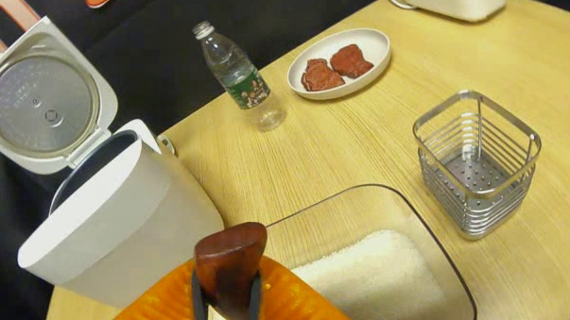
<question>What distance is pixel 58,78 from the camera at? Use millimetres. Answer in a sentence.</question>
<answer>The z-distance from the camera to pixel 58,78 is 371 mm.</answer>
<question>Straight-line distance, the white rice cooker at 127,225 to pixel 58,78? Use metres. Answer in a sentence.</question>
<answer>The white rice cooker at 127,225 and pixel 58,78 are 0.327 m apart.</answer>
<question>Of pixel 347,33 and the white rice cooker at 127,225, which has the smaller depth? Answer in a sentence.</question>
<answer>Of pixel 347,33 and the white rice cooker at 127,225, the one in front from the camera's view is the white rice cooker at 127,225.</answer>
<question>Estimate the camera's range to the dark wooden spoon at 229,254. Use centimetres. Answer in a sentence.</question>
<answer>The range from the camera to the dark wooden spoon at 229,254 is 10.3 cm.</answer>
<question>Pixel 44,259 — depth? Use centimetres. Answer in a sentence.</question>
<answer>From the viewpoint of this photo, pixel 44,259 is 21.7 cm away.</answer>
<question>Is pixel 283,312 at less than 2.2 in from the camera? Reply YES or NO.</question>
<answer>NO.</answer>
